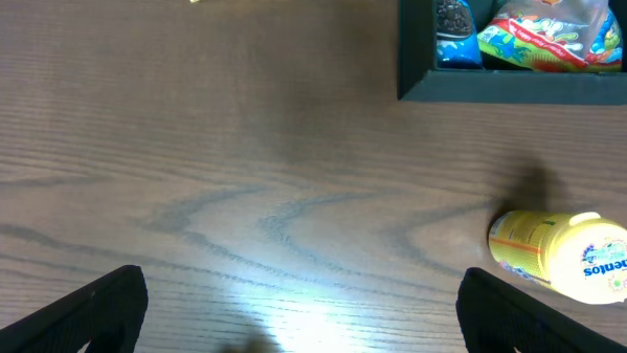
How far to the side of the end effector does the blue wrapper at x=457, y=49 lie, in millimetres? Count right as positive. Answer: +122
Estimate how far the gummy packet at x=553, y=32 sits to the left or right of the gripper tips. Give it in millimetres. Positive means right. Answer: +205
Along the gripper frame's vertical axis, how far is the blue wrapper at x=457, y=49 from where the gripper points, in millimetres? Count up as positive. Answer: +37
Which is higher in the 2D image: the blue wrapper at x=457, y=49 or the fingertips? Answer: the blue wrapper at x=457, y=49
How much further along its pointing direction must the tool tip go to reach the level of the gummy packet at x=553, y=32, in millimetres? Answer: 219
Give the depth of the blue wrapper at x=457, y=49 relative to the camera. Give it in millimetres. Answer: 259
